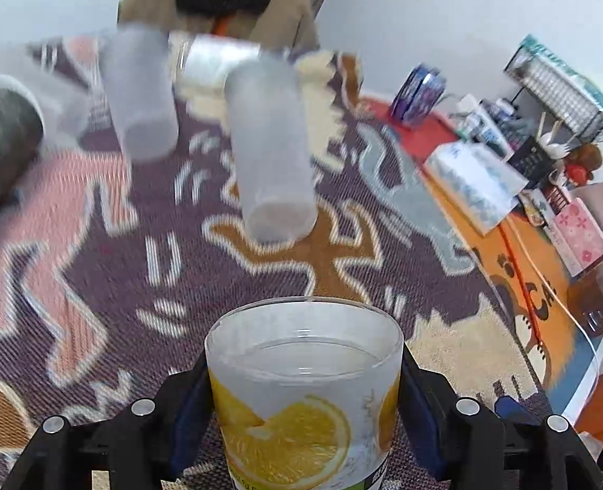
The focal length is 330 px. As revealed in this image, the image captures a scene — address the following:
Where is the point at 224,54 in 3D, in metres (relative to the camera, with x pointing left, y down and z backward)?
(0.091, -0.228, -0.335)

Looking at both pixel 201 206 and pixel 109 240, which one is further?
pixel 201 206

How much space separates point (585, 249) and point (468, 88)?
0.657 meters

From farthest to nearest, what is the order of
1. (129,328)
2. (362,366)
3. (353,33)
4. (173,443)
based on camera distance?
(353,33)
(129,328)
(362,366)
(173,443)

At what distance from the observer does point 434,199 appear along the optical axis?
40.5cm

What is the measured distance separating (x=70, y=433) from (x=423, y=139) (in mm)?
607

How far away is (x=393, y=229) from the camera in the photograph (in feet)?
1.105

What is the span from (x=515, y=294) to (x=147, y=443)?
459mm

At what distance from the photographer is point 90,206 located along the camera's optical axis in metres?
0.219

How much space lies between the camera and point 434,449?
6.4 cm

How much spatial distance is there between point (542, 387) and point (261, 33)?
925mm

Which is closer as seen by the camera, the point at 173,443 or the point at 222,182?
the point at 173,443

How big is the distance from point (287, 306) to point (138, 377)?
12.2 cm

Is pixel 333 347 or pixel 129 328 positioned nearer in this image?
pixel 333 347

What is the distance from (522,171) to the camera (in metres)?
0.599

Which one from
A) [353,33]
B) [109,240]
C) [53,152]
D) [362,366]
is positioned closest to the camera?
[362,366]

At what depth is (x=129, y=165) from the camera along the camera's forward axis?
257 millimetres

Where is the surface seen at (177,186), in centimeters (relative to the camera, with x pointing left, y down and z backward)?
(10.7, -5.1, -26.4)

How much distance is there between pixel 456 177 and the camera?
418mm

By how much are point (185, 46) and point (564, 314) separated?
0.694 m

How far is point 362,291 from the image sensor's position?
0.270 meters

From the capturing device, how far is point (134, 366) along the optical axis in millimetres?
168

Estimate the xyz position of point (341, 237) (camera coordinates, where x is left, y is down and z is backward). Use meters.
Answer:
(-0.036, -0.007, -0.299)
